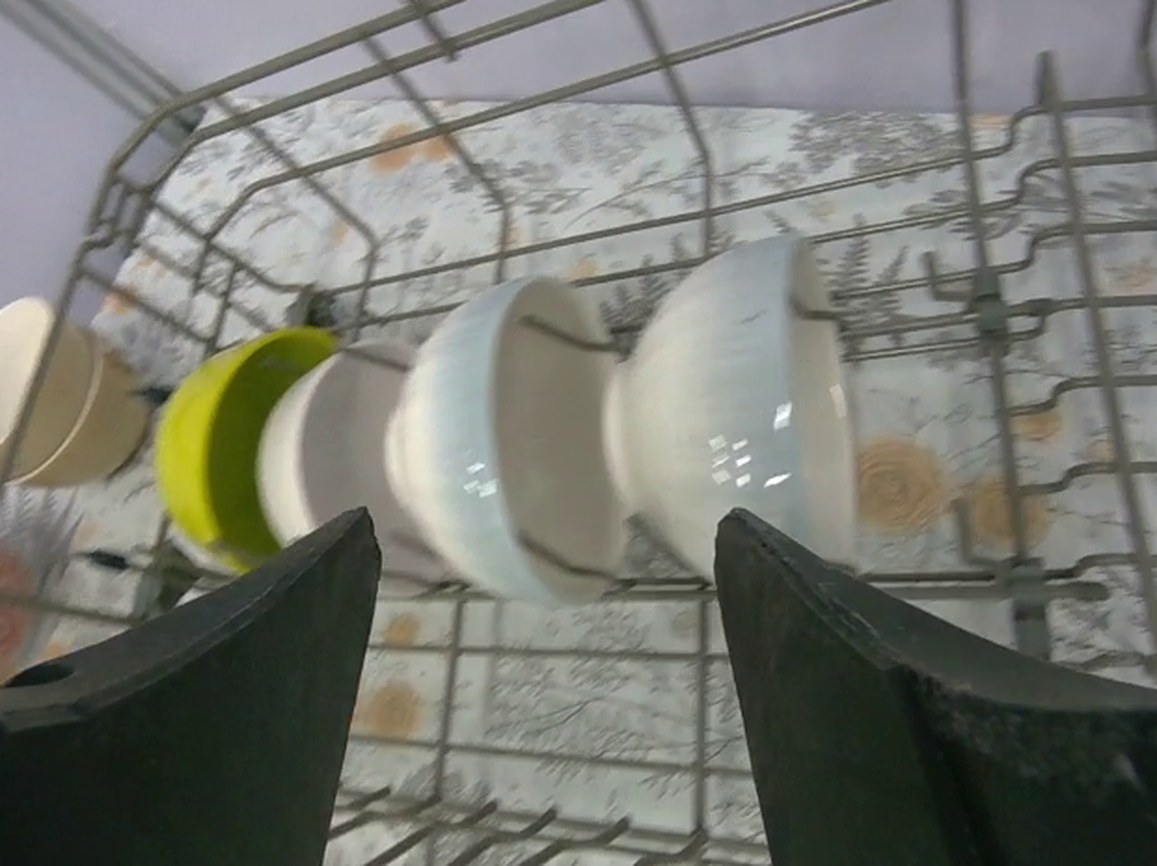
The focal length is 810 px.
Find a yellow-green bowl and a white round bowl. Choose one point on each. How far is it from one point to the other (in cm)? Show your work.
Yellow-green bowl: at (224, 399), depth ≈ 31.6 cm
White round bowl: at (323, 438), depth ≈ 30.5 cm
Gap across the image ≈ 4.5 cm
Depth gap = 31.6 - 30.5 = 1.1 cm
Straight-line distance = √(gap across the image² + depth gap²) = √(4.5² + 1.1²) = 4.6 cm
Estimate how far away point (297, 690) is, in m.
0.104
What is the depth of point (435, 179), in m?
0.512
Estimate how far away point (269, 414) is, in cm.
33.0
